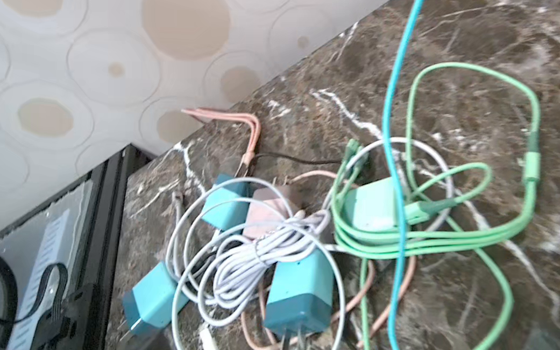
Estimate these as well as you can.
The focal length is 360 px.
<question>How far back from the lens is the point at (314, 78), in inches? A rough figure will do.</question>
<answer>approx. 17 in</answer>
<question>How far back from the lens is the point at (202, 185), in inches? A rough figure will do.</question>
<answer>approx. 17 in</answer>
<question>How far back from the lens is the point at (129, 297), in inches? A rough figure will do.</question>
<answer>approx. 14 in</answer>
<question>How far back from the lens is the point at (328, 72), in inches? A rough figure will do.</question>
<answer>approx. 17 in</answer>
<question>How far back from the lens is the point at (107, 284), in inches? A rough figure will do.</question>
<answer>approx. 17 in</answer>
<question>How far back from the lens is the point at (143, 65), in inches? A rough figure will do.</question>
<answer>approx. 20 in</answer>
